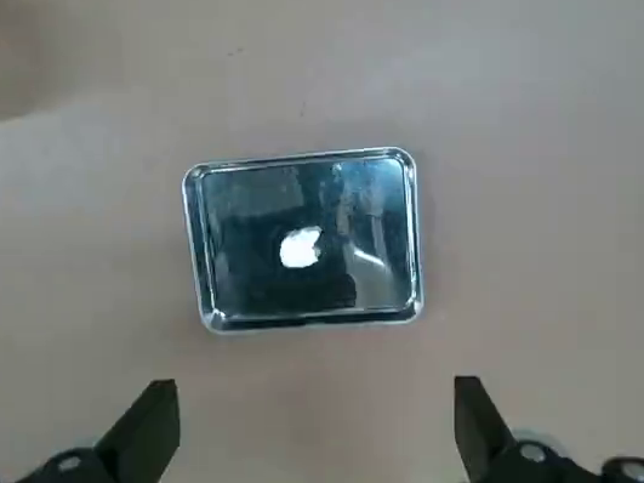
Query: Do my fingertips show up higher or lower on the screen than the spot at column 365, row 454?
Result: higher
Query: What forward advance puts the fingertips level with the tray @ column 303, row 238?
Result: 39.7 centimetres
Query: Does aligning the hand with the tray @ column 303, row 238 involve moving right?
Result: no
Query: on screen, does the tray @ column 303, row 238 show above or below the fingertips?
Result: above
